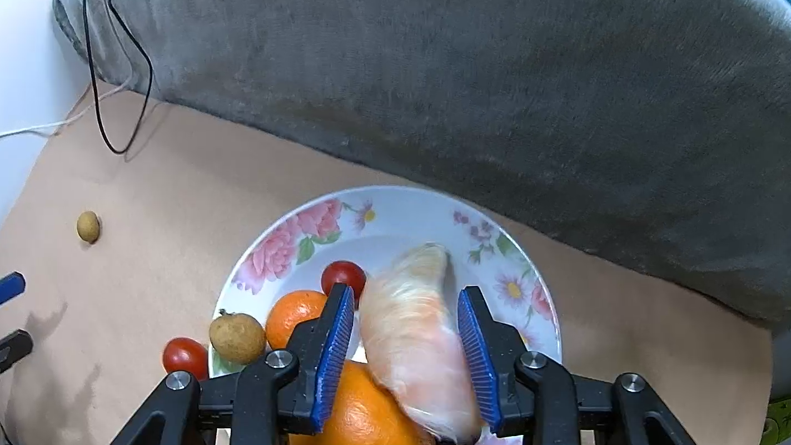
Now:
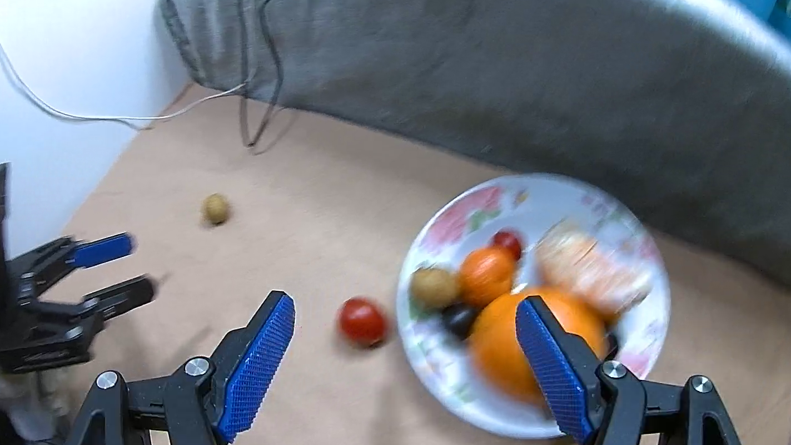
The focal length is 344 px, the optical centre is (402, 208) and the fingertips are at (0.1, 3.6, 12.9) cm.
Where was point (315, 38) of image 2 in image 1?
[159, 29]
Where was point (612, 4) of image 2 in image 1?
out of view
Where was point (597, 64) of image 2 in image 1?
[450, 20]
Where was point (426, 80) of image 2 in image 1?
[256, 65]
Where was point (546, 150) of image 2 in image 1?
[408, 147]
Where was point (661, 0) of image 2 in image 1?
out of view
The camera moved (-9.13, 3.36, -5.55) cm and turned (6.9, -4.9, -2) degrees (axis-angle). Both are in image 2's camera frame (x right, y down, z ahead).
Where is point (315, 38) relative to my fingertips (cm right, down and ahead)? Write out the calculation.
Match in image 1: (159, 29)
Lens distortion: too large to triangulate
Depth ≈ 28.2 cm
Right of the camera ≈ -8.0 cm
Down from the camera ≈ -15.7 cm
Offset = (right, down, depth) - fingertips = (-8.0, -15.7, 28.2) - (0.1, 3.6, 12.9) = (-8.1, -19.3, 15.3) cm
If I closed now, would that point be between the fingertips? no
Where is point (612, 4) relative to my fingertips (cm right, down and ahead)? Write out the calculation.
Match in image 1: out of view, so can't triangulate
Depth ≈ 14.3 cm
Right of the camera ≈ 12.0 cm
Down from the camera ≈ -11.6 cm
Offset = (right, down, depth) - fingertips = (12.0, -11.6, 14.3) - (0.1, 3.6, 12.9) = (11.9, -15.2, 1.4) cm
If I closed now, would that point be between the fingertips? no
